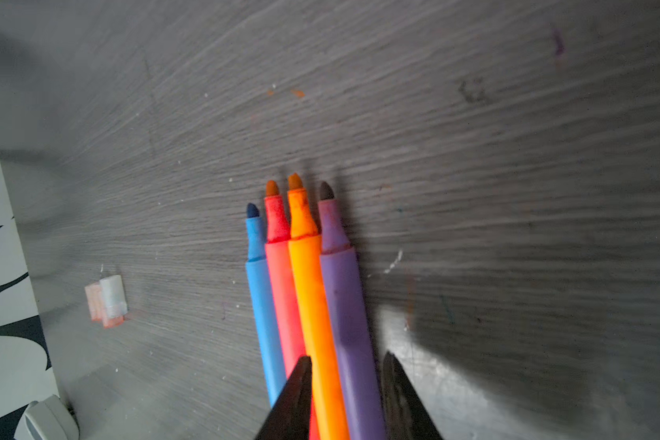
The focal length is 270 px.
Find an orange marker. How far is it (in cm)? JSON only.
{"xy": [304, 230], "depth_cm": 11.2}
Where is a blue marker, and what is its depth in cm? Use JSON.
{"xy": [259, 281], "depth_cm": 12.8}
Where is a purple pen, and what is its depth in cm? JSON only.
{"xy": [340, 274], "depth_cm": 10.5}
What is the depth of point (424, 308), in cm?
10.1
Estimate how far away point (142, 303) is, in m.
0.238
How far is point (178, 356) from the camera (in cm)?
21.5
